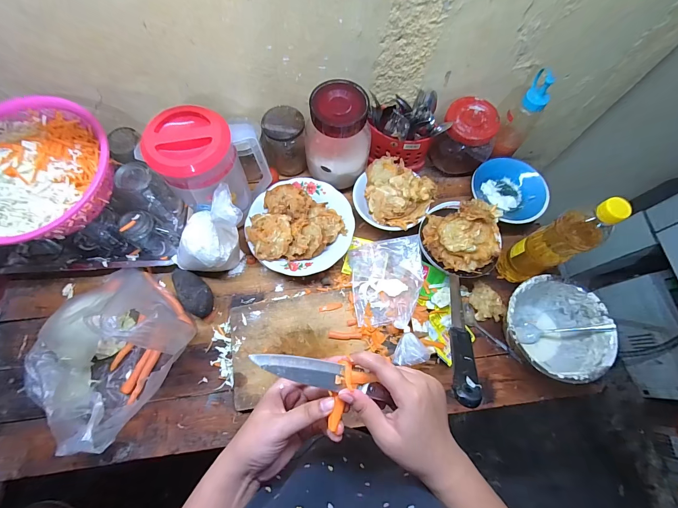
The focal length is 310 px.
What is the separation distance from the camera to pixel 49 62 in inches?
20.06

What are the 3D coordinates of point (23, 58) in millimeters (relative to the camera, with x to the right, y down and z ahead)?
(-510, -318, 502)

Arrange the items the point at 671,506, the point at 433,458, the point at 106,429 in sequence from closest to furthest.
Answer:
the point at 433,458 < the point at 106,429 < the point at 671,506

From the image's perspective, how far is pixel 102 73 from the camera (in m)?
0.54

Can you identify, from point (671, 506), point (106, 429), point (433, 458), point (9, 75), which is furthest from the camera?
point (671, 506)

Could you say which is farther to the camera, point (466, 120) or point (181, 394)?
point (466, 120)

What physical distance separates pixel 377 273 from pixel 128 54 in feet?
1.88

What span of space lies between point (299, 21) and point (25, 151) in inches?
18.76

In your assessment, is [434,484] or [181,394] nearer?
[434,484]

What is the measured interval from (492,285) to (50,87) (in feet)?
2.94

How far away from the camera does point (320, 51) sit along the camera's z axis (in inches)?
20.74

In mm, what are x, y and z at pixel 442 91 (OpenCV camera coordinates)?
(209, -328, 625)

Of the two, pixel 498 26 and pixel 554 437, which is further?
pixel 554 437

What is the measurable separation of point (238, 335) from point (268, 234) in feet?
0.64

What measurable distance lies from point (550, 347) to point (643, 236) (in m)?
0.85

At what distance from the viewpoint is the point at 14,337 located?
563mm

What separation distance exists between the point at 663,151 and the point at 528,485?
1257 mm

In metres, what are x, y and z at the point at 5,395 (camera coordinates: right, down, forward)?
(-0.566, 0.240, 0.525)

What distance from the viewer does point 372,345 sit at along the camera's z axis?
22.11 inches

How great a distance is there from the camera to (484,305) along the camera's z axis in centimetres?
60.4

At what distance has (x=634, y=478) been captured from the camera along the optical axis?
3.923 ft

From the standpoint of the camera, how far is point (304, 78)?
57.2 centimetres

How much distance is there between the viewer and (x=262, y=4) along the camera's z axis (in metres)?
0.46
